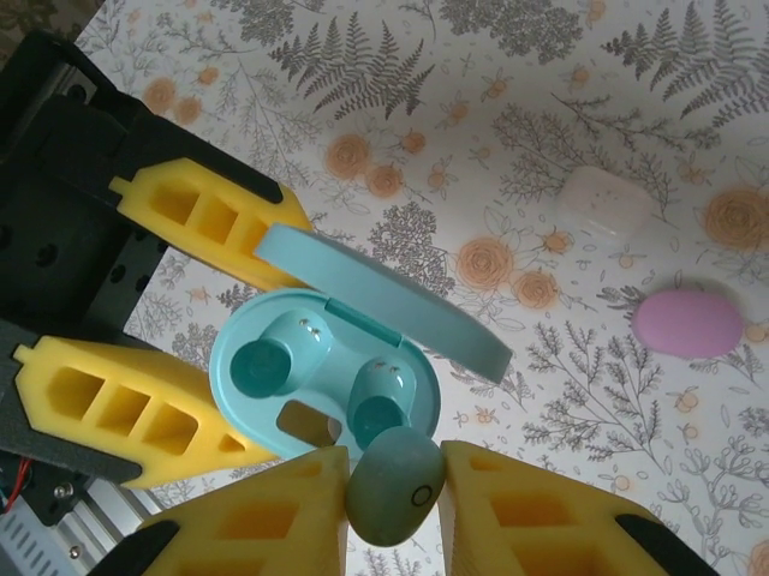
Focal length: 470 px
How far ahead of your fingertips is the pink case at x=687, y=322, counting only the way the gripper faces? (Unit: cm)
18.2
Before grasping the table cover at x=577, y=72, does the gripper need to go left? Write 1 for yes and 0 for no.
0
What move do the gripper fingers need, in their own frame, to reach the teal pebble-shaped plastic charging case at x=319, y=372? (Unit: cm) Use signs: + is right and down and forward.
[-1.8, -0.4, 2.6]
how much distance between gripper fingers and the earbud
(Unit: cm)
1.4
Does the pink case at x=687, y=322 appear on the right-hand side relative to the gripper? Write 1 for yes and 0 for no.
1
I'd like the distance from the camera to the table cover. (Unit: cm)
36.1
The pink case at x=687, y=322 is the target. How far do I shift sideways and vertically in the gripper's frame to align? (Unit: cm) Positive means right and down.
[18.7, 7.0]
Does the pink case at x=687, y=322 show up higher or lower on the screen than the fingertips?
higher
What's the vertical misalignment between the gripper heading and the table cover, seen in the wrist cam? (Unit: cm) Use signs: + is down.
-7.0
